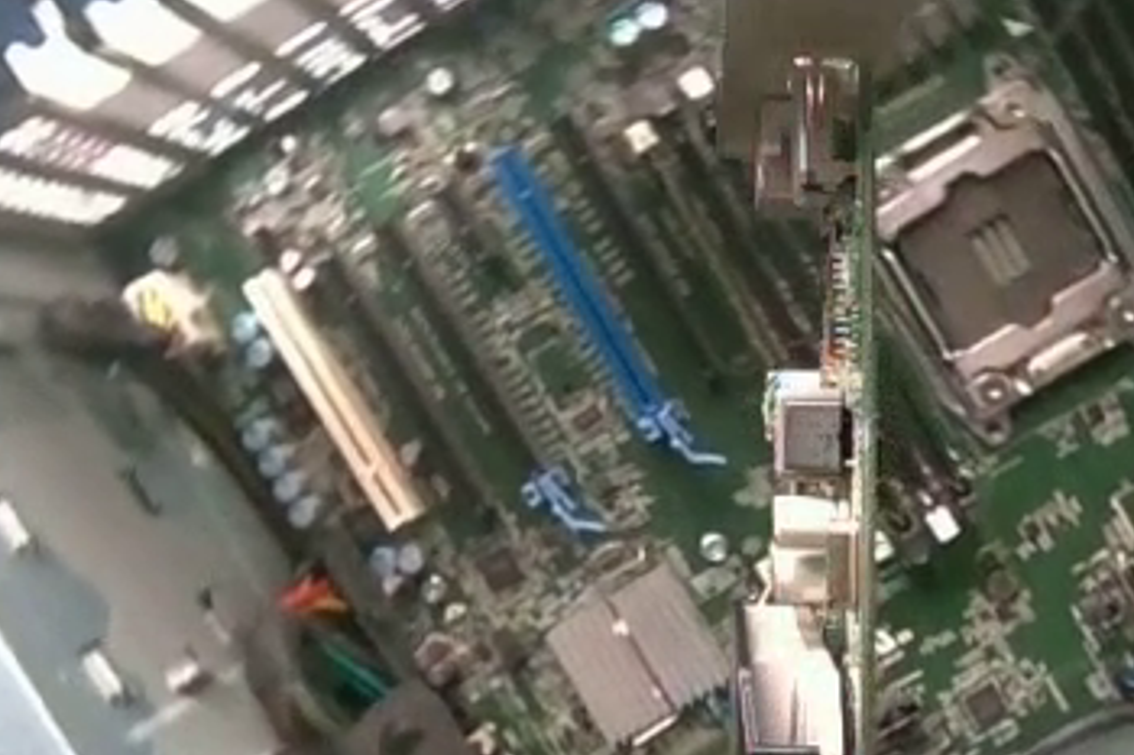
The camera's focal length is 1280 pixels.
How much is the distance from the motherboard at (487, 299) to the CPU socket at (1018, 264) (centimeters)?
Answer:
16.3 centimeters
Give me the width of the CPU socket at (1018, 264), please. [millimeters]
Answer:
74 millimeters
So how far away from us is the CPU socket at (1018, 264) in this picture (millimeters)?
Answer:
388 millimeters
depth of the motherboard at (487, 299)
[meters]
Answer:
0.392 meters
